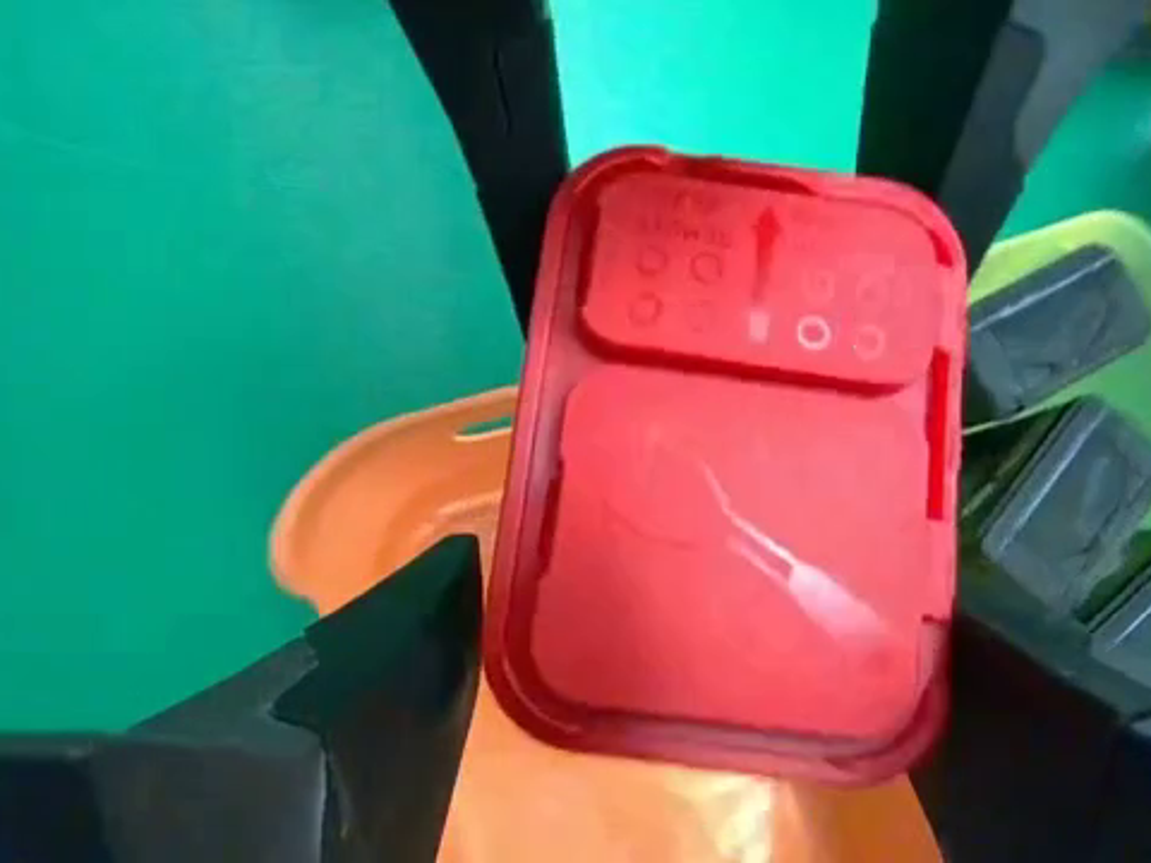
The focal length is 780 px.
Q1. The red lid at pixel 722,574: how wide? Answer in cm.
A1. 5 centimetres

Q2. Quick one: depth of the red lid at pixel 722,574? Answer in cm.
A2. 8 centimetres

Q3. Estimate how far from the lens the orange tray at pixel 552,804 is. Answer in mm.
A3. 247 millimetres

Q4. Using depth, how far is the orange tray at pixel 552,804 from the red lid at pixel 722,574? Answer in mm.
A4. 199 millimetres

